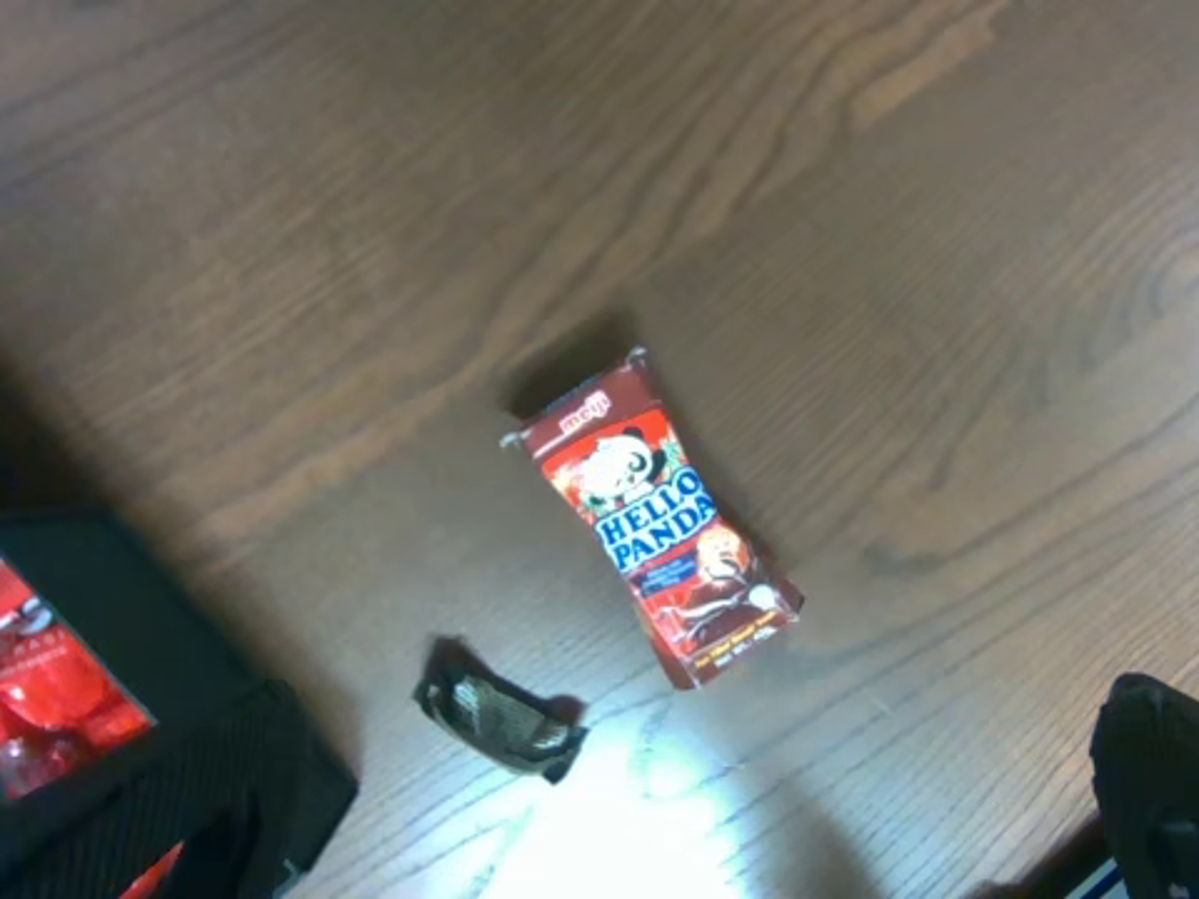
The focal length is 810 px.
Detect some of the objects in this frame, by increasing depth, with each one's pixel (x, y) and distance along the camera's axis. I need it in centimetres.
1. red snack packet: [705, 595], 36.4 cm
2. black candy wrapper: [508, 725], 38.2 cm

